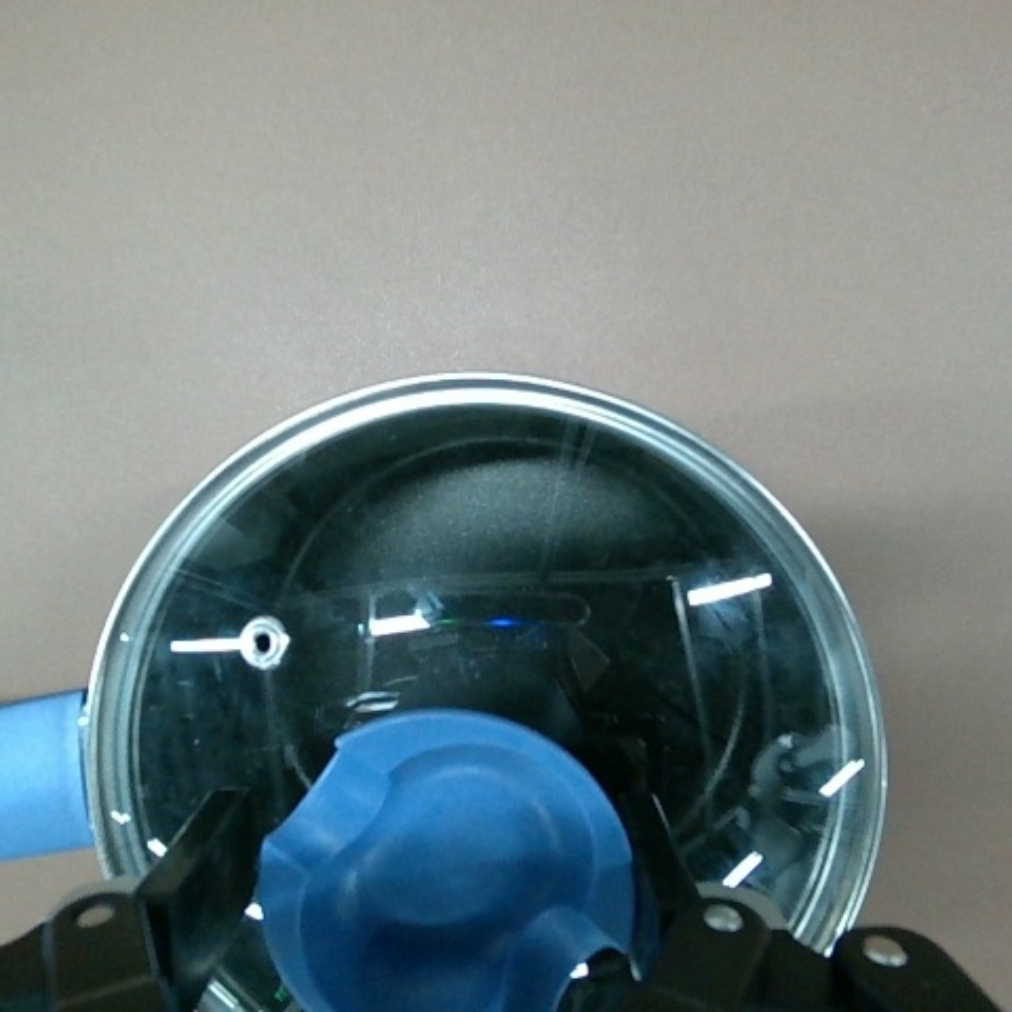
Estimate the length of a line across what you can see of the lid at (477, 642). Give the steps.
True size ≈ 16.8 cm
Edges: (116, 604), (870, 684)
Size in the image = √((870 − 116)² + (684 − 604)²) = 758 px
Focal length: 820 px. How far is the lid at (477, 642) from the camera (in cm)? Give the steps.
Distance = focal length × true size / size in the image = 820 × 16.8 / 758 = 18.2 cm
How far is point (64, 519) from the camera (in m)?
0.268
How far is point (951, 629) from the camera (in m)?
0.252
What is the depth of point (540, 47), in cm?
24.8
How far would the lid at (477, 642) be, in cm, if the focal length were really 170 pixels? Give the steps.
Distance = focal length × true size / size in the image = 170 × 16.8 / 758 = 3.8 cm
